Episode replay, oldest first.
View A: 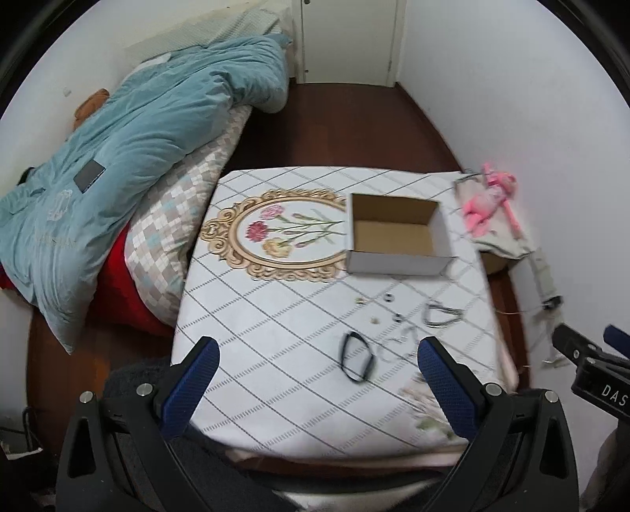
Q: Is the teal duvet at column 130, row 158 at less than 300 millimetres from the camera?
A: No.
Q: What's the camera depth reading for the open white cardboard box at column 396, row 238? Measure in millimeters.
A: Depth: 451 millimetres.
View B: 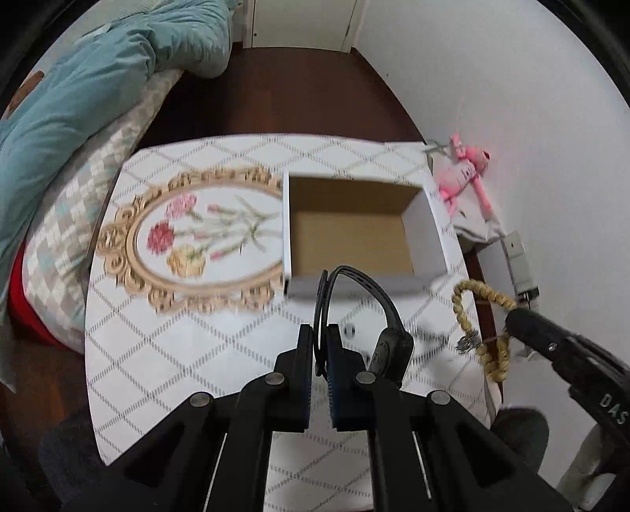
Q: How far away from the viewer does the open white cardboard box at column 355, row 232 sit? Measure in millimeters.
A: Roughly 316 millimetres from the viewpoint.
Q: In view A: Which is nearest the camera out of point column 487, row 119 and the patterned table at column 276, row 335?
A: It looks like the patterned table at column 276, row 335 is nearer.
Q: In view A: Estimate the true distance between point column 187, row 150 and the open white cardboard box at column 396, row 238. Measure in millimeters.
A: That's roughly 530 millimetres.
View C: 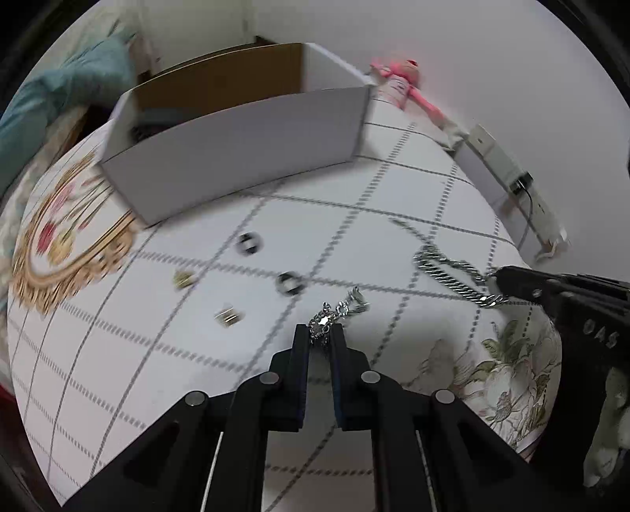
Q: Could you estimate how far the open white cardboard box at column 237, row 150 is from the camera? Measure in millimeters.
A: I'd estimate 130 millimetres.
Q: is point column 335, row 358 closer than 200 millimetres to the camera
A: Yes.
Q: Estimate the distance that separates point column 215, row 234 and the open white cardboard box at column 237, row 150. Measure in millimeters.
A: Somewhere around 57 millimetres.
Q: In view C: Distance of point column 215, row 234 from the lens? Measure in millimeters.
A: Around 150 millimetres.
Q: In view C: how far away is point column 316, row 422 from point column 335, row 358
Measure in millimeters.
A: About 54 millimetres apart.
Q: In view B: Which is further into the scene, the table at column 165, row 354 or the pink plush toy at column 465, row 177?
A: The farther one is the pink plush toy.
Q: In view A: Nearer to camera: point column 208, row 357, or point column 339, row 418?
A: Looks like point column 208, row 357.
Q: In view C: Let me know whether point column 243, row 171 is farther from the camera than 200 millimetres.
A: No.
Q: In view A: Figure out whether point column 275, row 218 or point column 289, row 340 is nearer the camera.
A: Looks like point column 289, row 340.
